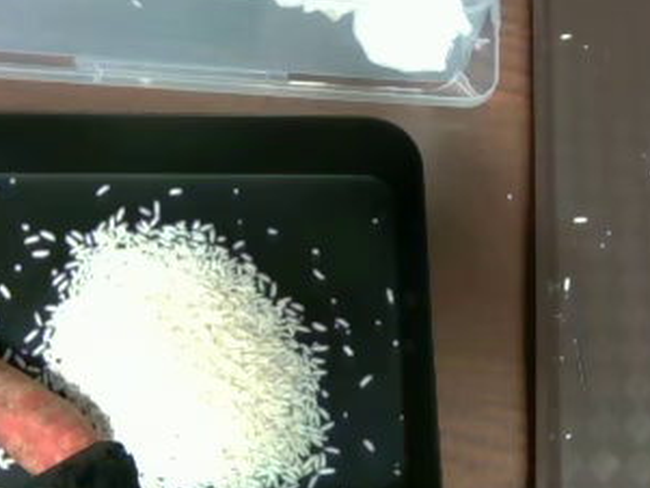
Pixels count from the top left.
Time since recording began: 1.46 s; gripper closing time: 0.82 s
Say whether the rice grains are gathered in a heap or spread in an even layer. Most of the grains are gathered in a heap, with some scattered loosely around it.
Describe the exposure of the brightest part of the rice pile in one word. Overexposed
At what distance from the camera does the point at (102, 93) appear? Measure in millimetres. 374 millimetres
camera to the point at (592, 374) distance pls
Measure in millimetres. 312 millimetres
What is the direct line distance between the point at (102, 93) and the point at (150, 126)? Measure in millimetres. 59 millimetres
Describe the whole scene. A pile of white rice sits in a black tray on a brown wooden surface, with a reddish, finger-like object and a dark piece at the lower left. A clear plastic container holding something white is at the top. A brownish-grey surface with a few scattered white specks runs along the right side.
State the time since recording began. The time since recording began is 1.46 s.
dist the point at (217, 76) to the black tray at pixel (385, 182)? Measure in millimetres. 104 millimetres
